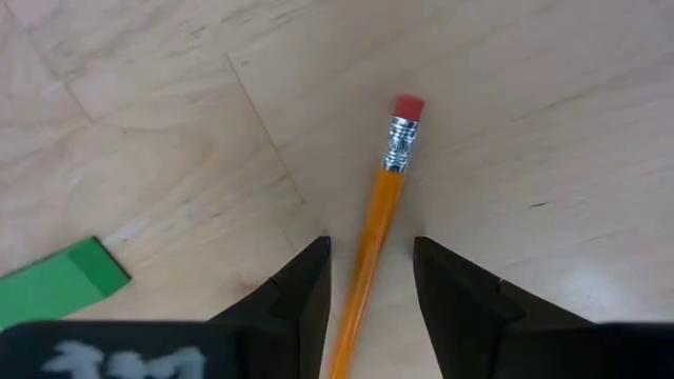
distance, fingertips to the pencil near (375, 237): 0.2 inches.
